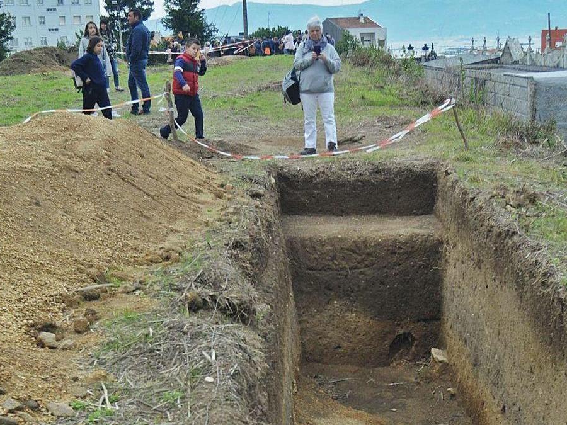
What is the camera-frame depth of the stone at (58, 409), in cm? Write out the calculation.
Opposite edges: (46, 409), (74, 411)
Actual size across the line of sight: about 13.1 cm
Apparent size = sqrt((74 - 46)^2 + (411 - 409)^2) = 28 px
Focal length: about 730 px
Distance = focal length * actual size / apparent size = 730 * 13.1 / 28 = 341.5 cm
